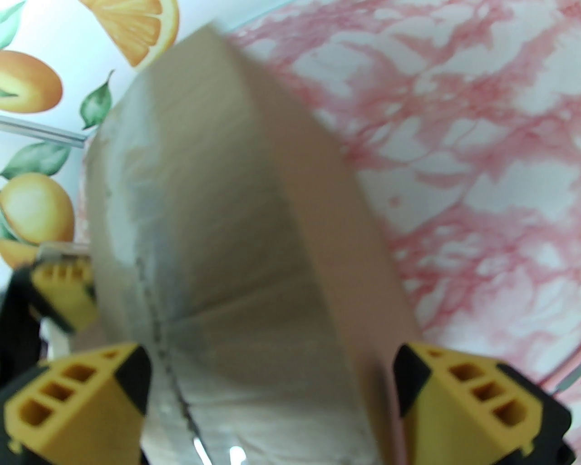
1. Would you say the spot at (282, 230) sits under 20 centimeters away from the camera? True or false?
True.
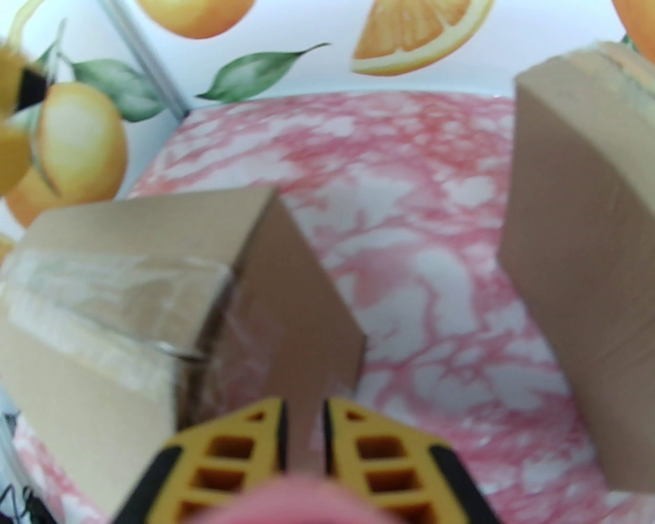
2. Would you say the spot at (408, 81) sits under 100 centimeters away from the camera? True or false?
True.
